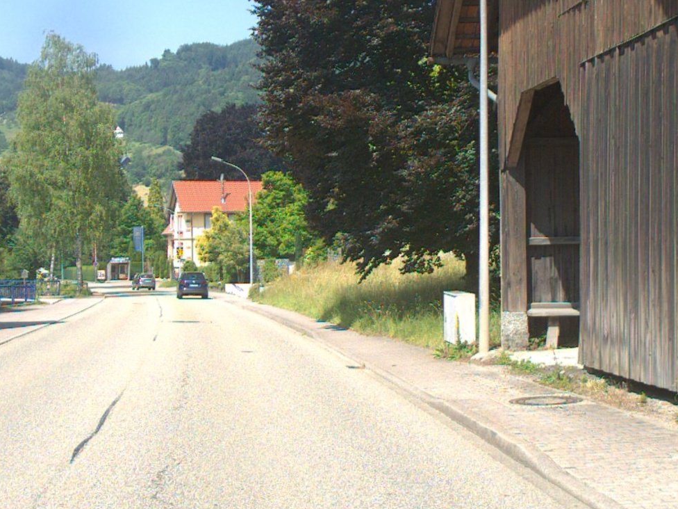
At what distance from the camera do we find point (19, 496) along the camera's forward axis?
7.33 meters

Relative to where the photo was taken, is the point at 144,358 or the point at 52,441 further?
the point at 144,358

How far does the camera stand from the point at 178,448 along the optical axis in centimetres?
962

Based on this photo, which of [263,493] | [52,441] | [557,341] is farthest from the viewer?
[557,341]

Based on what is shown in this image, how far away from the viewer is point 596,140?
13324 millimetres

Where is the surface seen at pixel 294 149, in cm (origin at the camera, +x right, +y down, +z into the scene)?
(-107, -237, 2675)

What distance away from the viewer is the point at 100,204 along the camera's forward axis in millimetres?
75950

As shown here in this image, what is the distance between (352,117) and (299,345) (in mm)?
4571

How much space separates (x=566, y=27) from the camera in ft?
47.5

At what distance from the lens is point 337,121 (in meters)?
22.9

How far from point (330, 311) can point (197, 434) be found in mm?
21601

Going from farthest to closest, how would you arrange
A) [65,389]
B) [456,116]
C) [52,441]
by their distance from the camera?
[456,116]
[65,389]
[52,441]

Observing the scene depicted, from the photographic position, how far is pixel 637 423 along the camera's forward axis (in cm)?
1032

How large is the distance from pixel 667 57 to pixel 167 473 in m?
6.38

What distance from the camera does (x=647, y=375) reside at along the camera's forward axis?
11902 millimetres

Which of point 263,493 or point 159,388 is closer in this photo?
point 263,493

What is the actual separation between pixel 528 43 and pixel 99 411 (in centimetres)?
815

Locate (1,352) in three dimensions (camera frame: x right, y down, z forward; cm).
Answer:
(-669, 184, 2188)

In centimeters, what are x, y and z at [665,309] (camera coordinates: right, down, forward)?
(321, 51, 1132)

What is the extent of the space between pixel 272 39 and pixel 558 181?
1010cm

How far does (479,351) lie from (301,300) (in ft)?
76.8

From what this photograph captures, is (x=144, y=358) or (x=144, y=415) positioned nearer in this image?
(x=144, y=415)

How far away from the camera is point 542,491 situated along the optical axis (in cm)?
797
